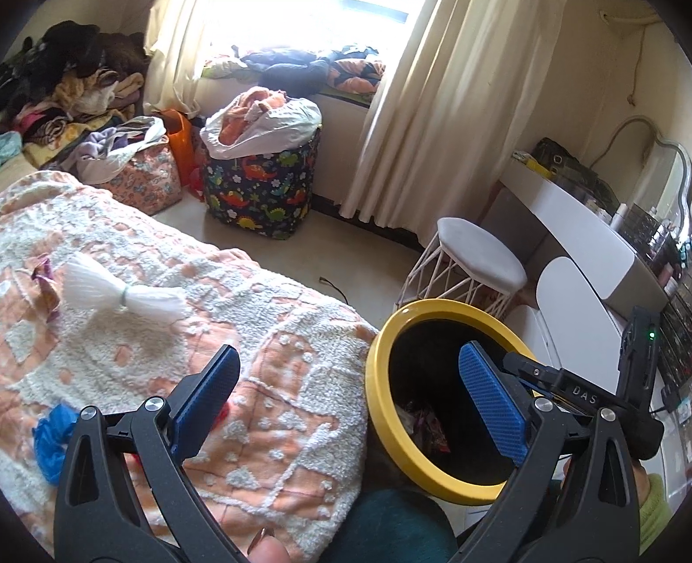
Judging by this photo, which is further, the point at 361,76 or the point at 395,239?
the point at 395,239

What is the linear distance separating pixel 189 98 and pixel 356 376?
1.686m

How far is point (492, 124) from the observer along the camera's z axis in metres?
0.884

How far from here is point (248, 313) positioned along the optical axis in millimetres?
267

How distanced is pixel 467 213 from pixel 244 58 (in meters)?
1.536

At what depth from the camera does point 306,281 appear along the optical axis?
1.080 meters

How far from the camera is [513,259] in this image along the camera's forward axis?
794 millimetres

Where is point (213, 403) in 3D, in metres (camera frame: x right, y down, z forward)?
(-0.050, 0.046, 0.085)

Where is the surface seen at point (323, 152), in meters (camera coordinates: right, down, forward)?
(-0.115, -0.645, 1.246)

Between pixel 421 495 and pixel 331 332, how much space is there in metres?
0.202

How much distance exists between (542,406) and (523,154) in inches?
53.14

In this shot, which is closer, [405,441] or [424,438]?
[405,441]

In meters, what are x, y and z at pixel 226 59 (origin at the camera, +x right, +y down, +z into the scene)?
(-0.693, -1.274, 1.043)

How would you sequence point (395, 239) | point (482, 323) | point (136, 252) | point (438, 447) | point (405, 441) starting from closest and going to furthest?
point (405, 441) → point (136, 252) → point (482, 323) → point (438, 447) → point (395, 239)

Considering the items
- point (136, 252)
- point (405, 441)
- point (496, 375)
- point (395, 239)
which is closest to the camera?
point (496, 375)

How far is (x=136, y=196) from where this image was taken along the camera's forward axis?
90.5cm

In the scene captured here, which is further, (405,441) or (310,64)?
(310,64)

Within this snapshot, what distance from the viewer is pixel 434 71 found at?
819mm

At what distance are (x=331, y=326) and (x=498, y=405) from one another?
228 millimetres

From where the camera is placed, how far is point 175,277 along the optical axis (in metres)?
0.255

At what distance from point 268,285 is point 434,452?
1.237 feet

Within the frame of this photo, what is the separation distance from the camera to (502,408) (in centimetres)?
7.7

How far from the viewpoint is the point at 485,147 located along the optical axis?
958 mm
